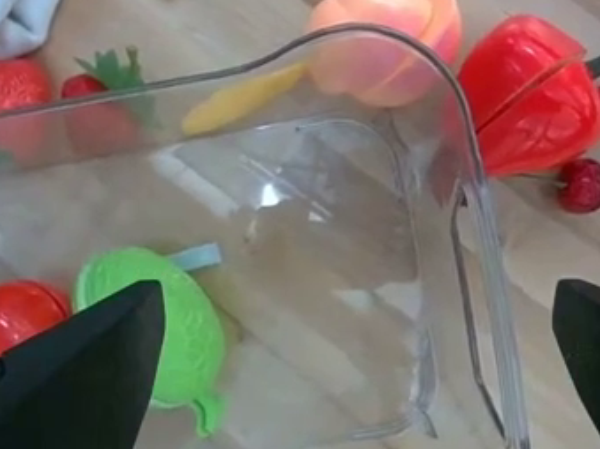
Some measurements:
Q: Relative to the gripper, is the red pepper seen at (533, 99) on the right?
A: yes
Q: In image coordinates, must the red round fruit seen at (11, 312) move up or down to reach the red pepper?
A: up
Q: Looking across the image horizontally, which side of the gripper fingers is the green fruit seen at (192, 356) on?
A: left
